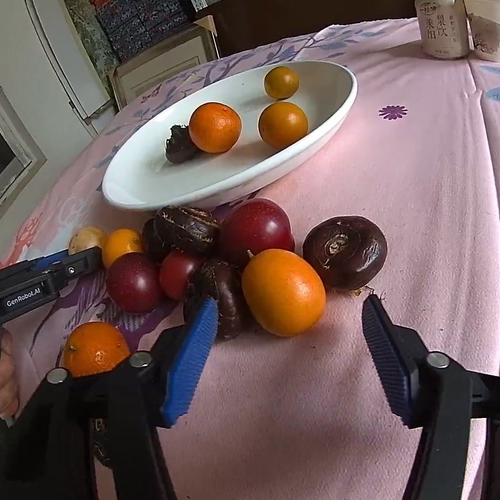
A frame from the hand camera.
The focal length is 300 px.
Input: Please compute the straight-line distance between the thing at pixel (x=492, y=25) and the drink can at pixel (x=441, y=22). [centimetres] Number only.
Output: 6
Input: Find the true width of the orange at pixel (x=284, y=292). [centimetres] Number only.
Output: 3
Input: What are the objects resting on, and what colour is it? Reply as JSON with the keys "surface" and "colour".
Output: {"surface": "table covered with a cloth", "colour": "pink"}
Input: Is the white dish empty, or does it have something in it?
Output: The white dish has a few items in it, including some orange fruits.
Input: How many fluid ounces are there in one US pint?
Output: 16 fluid ounces
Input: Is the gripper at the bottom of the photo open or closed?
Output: The gripper is open, with a wide gap between its two fingers.
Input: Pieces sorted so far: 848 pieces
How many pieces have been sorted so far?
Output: So far, 848 pieces have been sorted.
